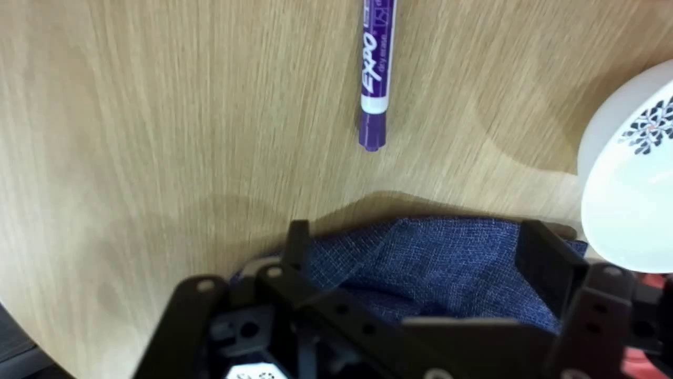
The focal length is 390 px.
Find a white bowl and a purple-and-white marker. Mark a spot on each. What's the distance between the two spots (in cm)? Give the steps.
White bowl: pixel (624, 158), depth ≈ 27.1 cm
Purple-and-white marker: pixel (372, 133), depth ≈ 24.9 cm
Gap across the image ≈ 17.9 cm
Depth gap = 27.1 - 24.9 = 2.2 cm
Straight-line distance = √(gap across the image² + depth gap²) = √(17.9² + 2.2²) = 18.0 cm
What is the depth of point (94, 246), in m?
0.32
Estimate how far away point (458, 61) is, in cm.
23.8
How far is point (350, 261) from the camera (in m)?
0.29
